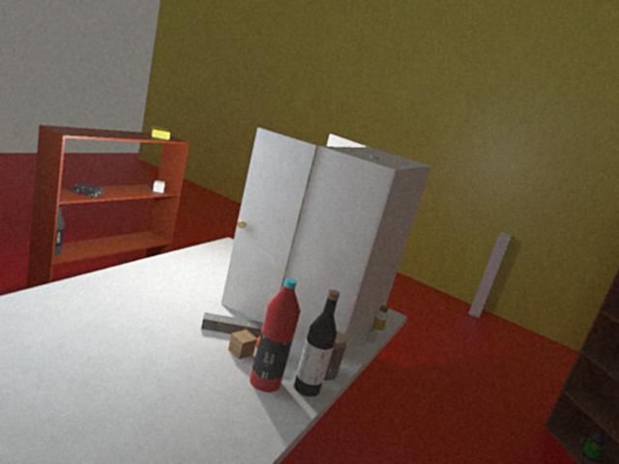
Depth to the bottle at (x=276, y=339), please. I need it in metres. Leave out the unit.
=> 1.20
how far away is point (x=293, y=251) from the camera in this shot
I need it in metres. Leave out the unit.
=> 1.49
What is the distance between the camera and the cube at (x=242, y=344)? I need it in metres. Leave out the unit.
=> 1.34
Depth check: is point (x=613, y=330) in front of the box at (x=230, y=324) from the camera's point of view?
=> no
